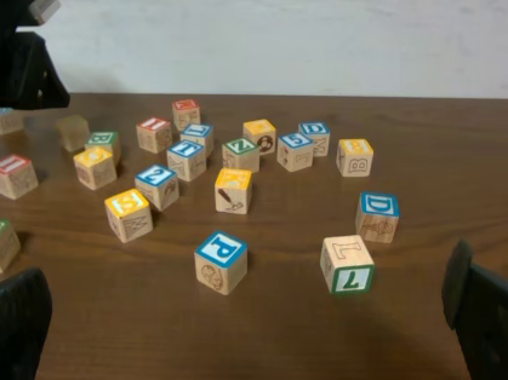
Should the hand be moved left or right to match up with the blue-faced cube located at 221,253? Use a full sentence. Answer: To center on the blue-faced cube located at 221,253, the arm must translate left.
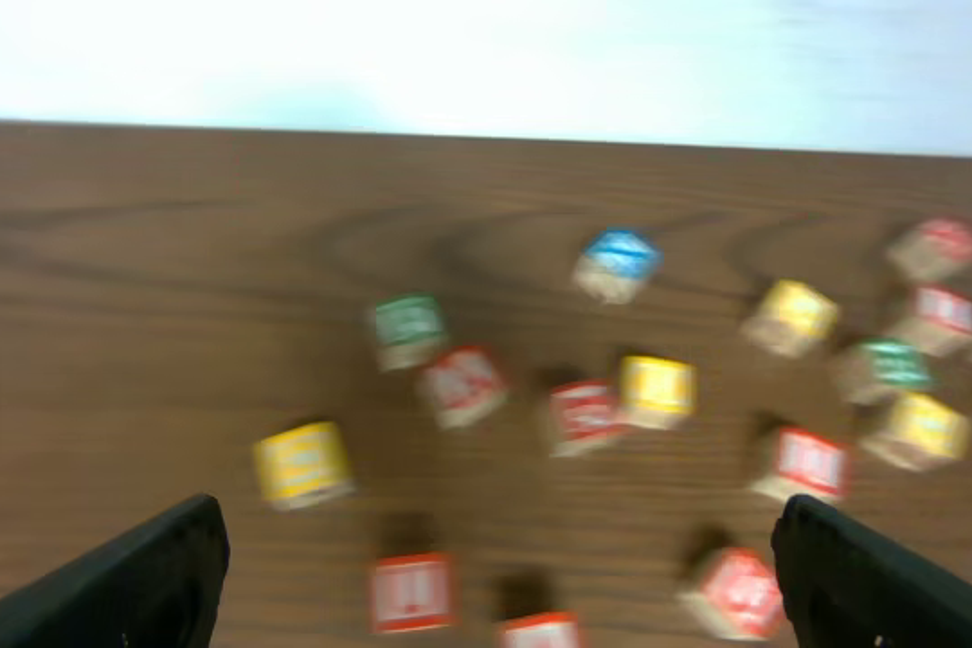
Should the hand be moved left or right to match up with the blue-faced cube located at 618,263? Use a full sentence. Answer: To center on the blue-faced cube located at 618,263, the arm must translate right.
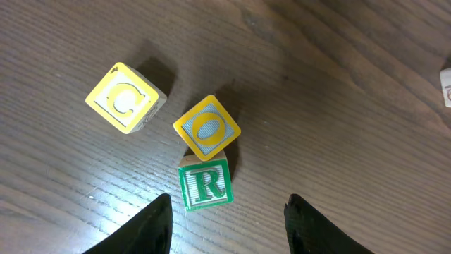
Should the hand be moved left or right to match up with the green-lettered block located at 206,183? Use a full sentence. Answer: To center on the green-lettered block located at 206,183, the arm must translate left.
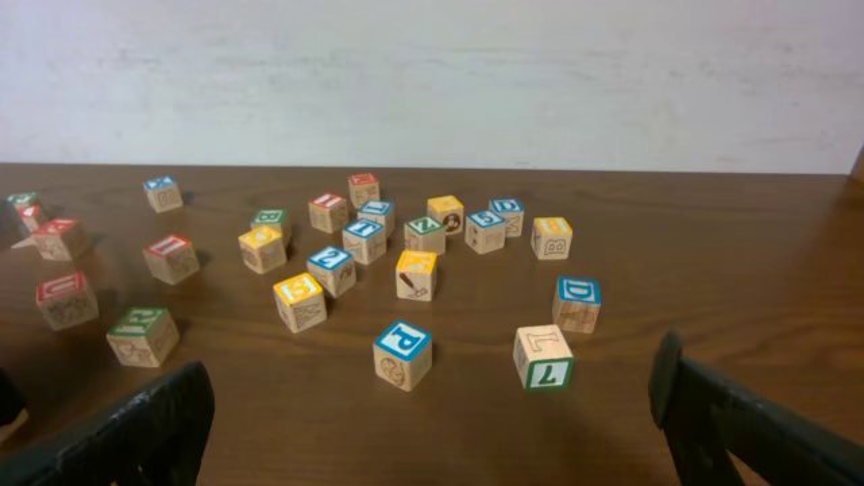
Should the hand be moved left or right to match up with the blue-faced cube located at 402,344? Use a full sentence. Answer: To center on the blue-faced cube located at 402,344, the arm must translate left.
